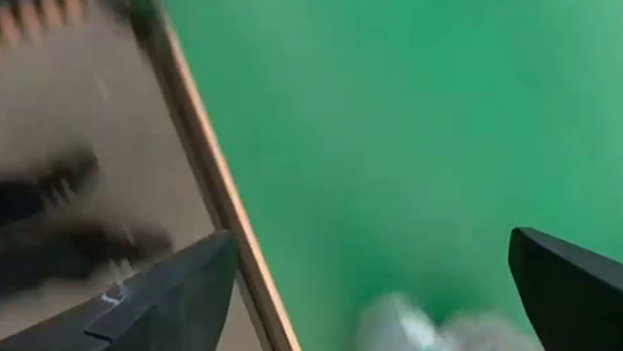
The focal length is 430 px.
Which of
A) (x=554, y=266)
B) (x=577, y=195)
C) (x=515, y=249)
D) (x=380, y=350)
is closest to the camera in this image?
(x=554, y=266)

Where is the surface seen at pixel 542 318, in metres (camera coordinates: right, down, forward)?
(0.053, 0.033, 0.094)

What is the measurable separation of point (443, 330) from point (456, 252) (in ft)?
0.19

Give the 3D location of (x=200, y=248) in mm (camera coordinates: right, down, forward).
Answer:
(-24, 16, 96)

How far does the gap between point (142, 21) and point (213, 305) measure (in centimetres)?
30.2

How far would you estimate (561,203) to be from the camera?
31.5cm

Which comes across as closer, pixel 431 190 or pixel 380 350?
pixel 380 350

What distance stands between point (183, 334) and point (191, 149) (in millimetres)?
276

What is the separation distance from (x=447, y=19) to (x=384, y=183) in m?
0.14

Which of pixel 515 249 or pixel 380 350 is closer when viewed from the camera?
pixel 515 249

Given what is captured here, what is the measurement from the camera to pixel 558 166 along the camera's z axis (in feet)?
1.04

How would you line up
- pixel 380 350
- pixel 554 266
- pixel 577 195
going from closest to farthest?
pixel 554 266, pixel 380 350, pixel 577 195

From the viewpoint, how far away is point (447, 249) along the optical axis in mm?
320

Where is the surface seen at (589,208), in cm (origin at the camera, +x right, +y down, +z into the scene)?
(21.3, 2.5, 31.3)

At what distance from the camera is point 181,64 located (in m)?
0.34

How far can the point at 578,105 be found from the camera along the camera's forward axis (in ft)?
1.04

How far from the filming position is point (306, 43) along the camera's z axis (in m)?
0.33

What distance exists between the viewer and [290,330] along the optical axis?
0.33 metres

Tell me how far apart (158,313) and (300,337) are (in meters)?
0.28

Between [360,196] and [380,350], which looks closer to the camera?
[380,350]

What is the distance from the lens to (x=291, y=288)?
329 millimetres

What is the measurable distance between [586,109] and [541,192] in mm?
73

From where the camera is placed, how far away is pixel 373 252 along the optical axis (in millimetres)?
325
